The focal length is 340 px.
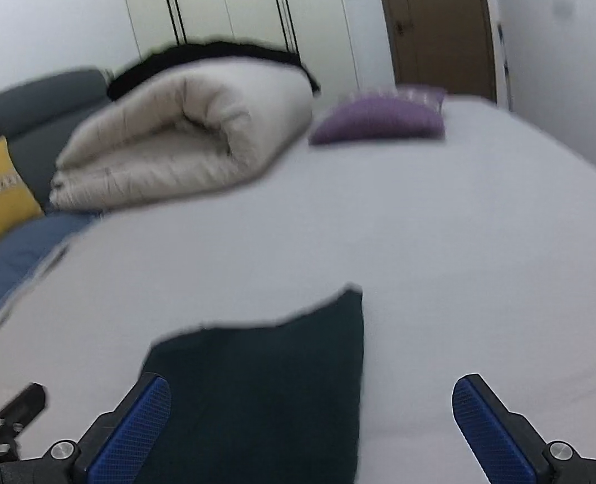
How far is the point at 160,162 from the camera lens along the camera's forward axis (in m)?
0.963

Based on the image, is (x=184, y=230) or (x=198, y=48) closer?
(x=184, y=230)

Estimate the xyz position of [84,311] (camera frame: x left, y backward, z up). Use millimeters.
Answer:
(446, -603, -129)

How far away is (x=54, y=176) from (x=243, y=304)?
1.400 meters

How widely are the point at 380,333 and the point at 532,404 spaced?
208 millimetres

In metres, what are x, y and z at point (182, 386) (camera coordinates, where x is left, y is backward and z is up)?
(0.146, -0.382, -0.176)

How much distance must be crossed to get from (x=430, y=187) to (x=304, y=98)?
0.819 meters

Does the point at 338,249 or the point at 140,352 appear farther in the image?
the point at 338,249

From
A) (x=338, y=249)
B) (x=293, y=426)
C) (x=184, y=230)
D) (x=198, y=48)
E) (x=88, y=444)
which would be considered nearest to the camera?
(x=88, y=444)

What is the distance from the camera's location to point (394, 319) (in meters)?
0.424

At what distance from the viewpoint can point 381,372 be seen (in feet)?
1.184

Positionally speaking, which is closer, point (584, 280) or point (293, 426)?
point (293, 426)

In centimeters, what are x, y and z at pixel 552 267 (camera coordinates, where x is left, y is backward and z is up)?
(-38.0, -41.0, -2.6)

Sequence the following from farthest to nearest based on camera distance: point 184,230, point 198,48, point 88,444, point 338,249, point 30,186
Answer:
point 30,186, point 198,48, point 184,230, point 338,249, point 88,444

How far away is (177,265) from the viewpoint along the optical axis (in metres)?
0.662

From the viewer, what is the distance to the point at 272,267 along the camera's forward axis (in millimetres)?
579

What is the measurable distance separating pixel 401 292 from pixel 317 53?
2235 mm

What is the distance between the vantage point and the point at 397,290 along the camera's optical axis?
1.541 feet

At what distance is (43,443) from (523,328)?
0.693 m

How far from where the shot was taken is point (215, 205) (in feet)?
2.845

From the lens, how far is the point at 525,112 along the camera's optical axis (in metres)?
2.014

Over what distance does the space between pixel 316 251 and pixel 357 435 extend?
0.348 meters

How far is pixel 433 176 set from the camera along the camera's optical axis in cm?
75.2
